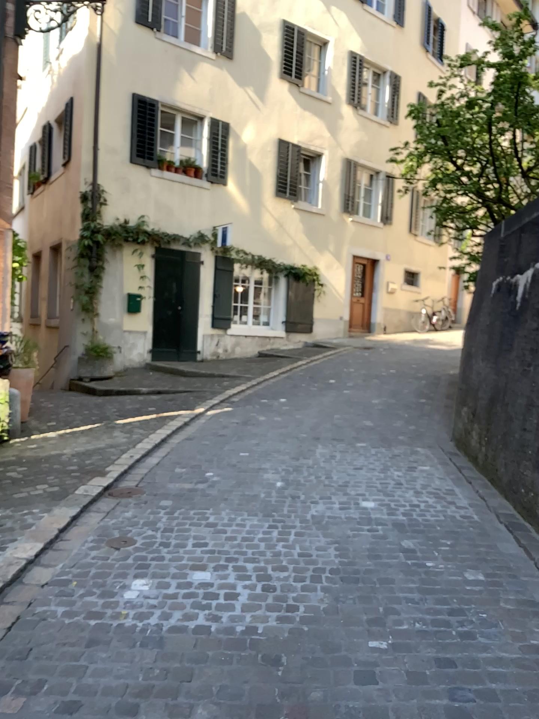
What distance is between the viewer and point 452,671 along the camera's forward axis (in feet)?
7.53

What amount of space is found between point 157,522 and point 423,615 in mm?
1771

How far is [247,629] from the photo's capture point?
2.56 metres

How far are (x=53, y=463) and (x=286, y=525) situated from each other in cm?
219

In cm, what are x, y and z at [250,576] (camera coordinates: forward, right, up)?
(305, -11, -111)

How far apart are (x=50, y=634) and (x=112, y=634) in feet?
0.84

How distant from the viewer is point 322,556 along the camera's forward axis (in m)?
3.31

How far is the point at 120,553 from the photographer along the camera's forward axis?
330 cm

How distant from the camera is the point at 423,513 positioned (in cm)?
400

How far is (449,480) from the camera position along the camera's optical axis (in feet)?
15.6

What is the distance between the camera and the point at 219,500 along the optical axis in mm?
4246

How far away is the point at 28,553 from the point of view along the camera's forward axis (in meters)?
3.18

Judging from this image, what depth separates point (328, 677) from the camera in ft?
7.38

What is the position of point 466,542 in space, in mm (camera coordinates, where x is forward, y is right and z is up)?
(3541, 1148, -1085)

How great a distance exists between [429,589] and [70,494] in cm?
253

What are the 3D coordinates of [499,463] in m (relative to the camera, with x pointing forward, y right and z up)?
(4.60, 1.75, -0.81)
